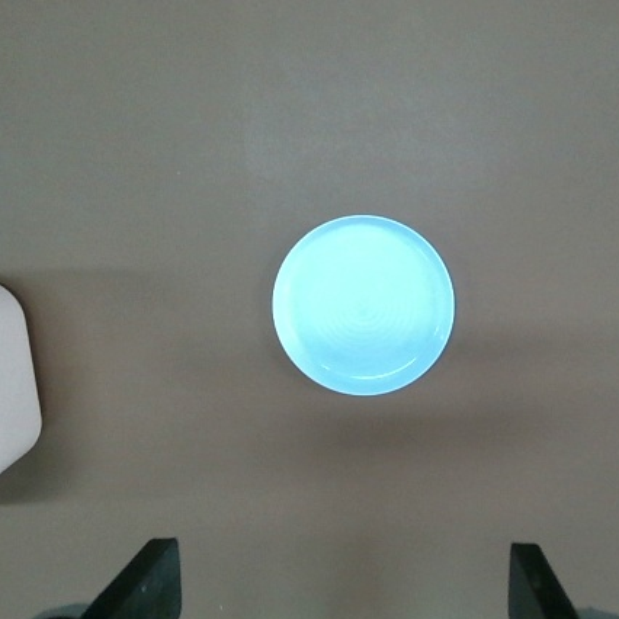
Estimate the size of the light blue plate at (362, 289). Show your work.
True size ≈ 18.4 cm
Edge pixels: (273, 305), (454, 305)
Apparent size = 454 - 273 = 181 px
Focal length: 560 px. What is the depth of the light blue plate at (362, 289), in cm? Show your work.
Depth = focal length · true size / apparent size = 560 · 18.4 / 181 = 56.9 cm
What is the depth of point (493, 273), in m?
0.583
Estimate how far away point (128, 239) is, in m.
0.572
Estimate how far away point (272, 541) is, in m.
0.649
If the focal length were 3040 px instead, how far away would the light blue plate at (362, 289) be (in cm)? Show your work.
Depth = focal length · true size / apparent size = 3040 · 18.4 / 181 = 309.0 cm
